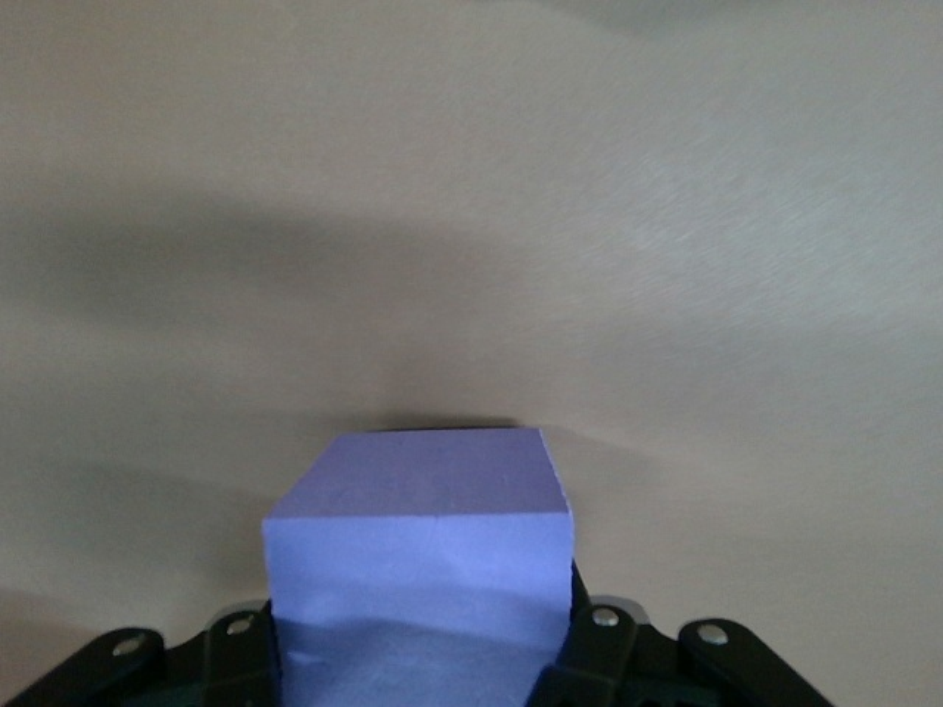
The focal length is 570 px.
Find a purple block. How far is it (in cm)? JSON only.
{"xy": [420, 545], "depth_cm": 10.4}
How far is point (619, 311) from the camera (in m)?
0.169
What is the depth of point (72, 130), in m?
0.161
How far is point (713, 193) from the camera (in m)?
0.162
